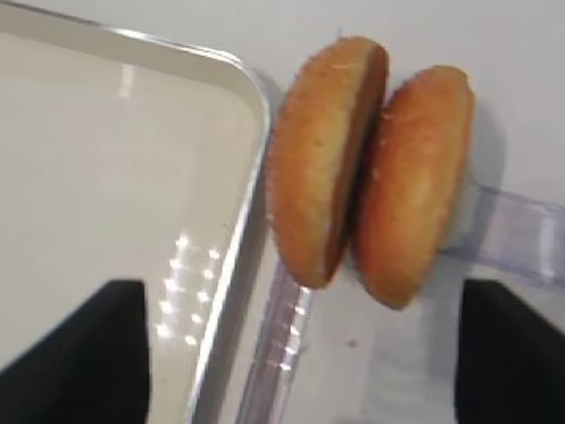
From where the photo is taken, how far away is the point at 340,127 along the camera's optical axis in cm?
24.1

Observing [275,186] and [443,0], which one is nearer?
[275,186]

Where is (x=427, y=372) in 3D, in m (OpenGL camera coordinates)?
(0.063, -0.070, -0.340)

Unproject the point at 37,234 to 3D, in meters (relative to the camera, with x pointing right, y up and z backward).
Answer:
(-0.114, -0.010, -0.365)

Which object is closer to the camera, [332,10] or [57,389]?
[57,389]

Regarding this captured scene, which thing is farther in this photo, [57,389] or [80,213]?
[80,213]

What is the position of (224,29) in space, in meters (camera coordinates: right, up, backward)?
(-0.028, 0.087, -0.366)

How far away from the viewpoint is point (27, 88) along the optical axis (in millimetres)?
373

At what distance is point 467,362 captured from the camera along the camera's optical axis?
0.111m

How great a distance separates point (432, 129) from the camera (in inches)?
10.10

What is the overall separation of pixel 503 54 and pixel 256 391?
0.618ft

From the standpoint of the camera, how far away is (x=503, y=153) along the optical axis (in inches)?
13.53

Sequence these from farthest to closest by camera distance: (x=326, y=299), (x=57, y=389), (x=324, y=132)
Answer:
(x=326, y=299) → (x=324, y=132) → (x=57, y=389)

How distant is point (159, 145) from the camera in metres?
0.363

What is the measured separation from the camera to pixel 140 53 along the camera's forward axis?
1.169 ft

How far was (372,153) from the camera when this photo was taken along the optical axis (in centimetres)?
27.3

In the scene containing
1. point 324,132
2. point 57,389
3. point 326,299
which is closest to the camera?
point 57,389

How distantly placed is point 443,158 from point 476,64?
0.114 meters

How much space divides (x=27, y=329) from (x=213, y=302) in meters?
0.086

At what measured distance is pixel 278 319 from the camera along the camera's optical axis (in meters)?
0.350

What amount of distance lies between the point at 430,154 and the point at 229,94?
135mm

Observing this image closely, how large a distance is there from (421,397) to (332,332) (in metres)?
0.047

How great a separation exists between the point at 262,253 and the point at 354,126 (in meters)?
0.120
